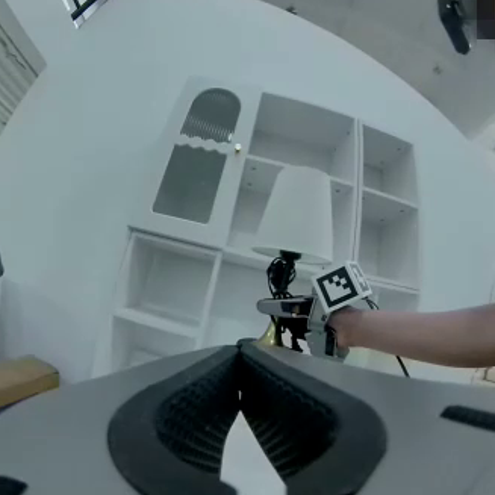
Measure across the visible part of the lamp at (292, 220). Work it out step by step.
Actual size ≈ 21.6 cm
Edge pixels: (292, 167), (292, 279)
Size in pixels = 279 − 167 = 112 px
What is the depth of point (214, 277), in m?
0.662
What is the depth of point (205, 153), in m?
0.726
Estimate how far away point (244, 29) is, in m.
1.331
